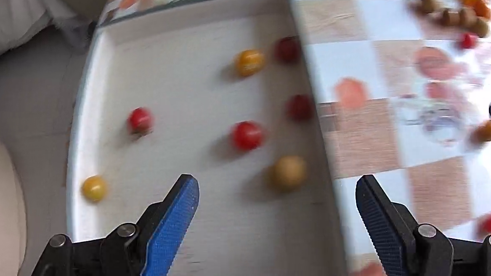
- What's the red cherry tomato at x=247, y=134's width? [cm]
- ~2.3 cm
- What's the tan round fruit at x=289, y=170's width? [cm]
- ~2.4 cm
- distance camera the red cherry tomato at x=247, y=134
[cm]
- ~18.5 cm
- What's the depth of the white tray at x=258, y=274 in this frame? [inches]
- ~6.3 in
